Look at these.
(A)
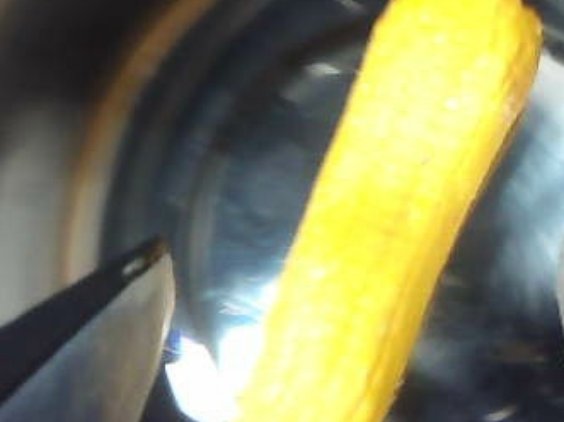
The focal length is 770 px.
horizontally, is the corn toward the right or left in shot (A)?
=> right
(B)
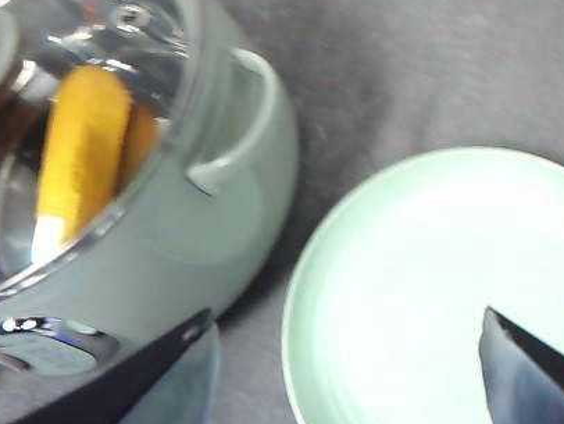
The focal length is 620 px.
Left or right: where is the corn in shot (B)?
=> left
